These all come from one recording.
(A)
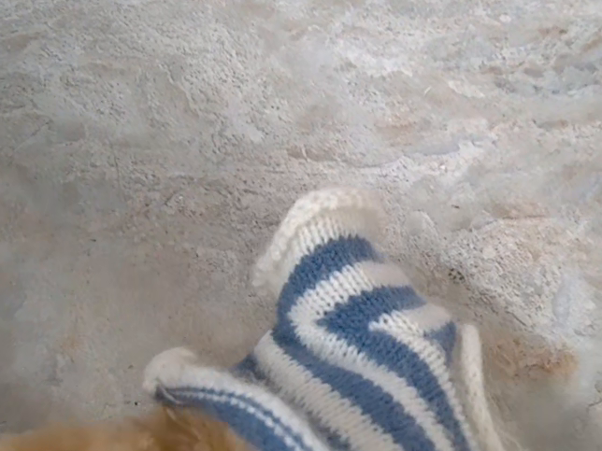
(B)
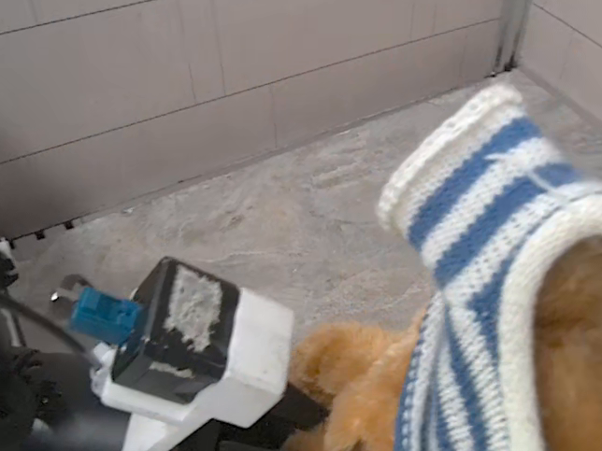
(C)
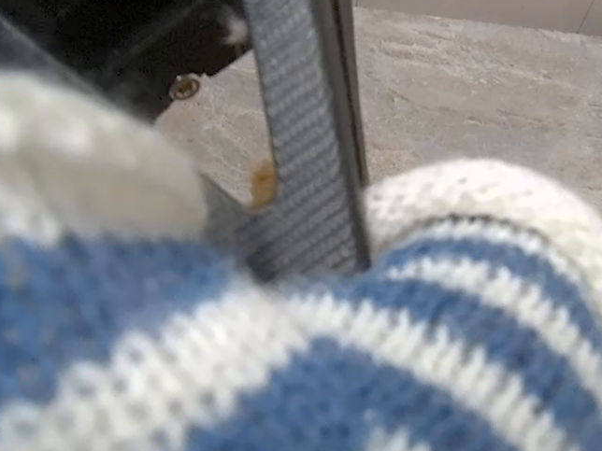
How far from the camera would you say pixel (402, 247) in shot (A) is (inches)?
approximately 9.3 in
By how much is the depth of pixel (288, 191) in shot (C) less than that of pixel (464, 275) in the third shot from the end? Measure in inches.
5.8 in
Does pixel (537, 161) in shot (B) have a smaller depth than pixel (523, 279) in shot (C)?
no
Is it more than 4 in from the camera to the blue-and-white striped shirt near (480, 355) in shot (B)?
yes
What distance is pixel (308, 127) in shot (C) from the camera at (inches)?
approximately 3.1 in
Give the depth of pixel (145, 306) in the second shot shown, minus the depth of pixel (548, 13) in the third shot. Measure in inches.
-23.3 in
